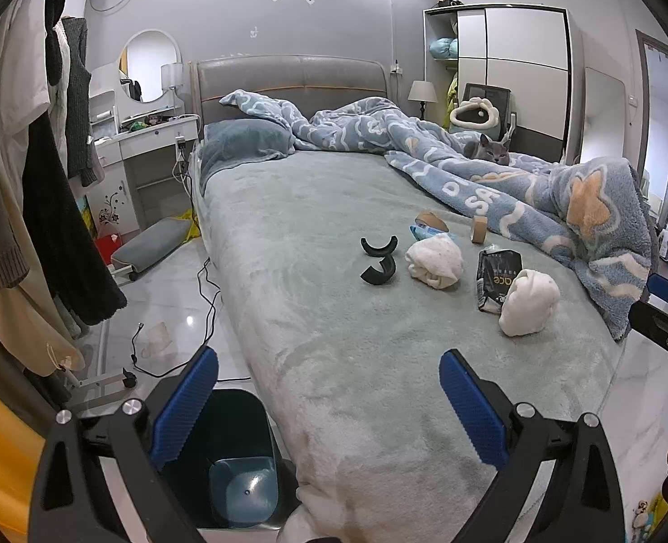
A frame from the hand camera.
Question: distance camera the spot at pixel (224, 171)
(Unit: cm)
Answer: 89.6 cm.

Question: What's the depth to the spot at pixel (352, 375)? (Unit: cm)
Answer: 22.8 cm.

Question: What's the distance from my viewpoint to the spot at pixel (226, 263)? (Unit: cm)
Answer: 50.8 cm.

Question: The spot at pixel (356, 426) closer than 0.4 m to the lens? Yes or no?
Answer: Yes.

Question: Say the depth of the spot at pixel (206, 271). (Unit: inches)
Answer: 44.6 in.

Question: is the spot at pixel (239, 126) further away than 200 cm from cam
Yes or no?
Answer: No.

